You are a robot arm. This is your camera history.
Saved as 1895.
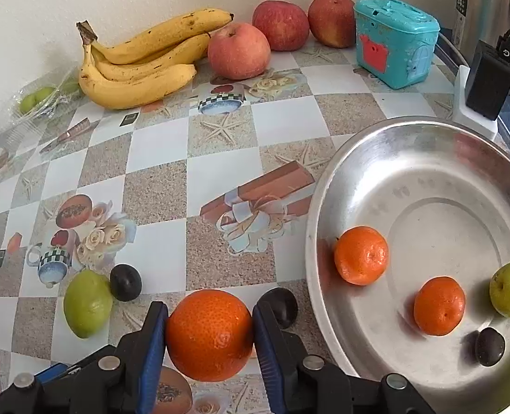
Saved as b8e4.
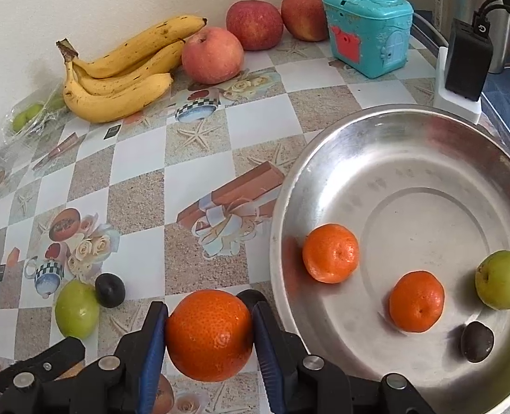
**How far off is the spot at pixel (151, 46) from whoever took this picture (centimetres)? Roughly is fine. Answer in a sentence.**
The camera is 31 cm from the spot at pixel (151, 46).

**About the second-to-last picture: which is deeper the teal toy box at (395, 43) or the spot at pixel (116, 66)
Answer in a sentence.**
The spot at pixel (116, 66) is the farther one.

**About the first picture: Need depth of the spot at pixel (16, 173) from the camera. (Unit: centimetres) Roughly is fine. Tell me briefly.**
Around 31 cm.

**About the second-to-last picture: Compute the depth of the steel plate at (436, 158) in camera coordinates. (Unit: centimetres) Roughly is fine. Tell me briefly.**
Around 21 cm.

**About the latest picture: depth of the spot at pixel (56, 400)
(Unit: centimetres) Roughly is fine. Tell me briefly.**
Maybe 5 cm.

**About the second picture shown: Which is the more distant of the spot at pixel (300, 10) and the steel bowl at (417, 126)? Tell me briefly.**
Probably the spot at pixel (300, 10).

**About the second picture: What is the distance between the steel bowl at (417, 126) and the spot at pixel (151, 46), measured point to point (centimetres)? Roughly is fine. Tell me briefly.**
Approximately 32 cm.

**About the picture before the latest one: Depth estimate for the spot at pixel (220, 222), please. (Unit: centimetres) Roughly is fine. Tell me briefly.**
Around 22 cm.

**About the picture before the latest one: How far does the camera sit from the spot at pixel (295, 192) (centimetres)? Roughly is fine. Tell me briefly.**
Maybe 22 cm.

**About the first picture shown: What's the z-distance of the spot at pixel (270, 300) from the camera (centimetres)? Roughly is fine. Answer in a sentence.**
Its depth is about 17 cm.

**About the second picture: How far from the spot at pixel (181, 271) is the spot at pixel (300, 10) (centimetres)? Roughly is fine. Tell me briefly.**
Around 33 cm.

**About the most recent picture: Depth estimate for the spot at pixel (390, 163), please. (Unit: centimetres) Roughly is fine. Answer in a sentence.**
Its depth is about 21 cm.

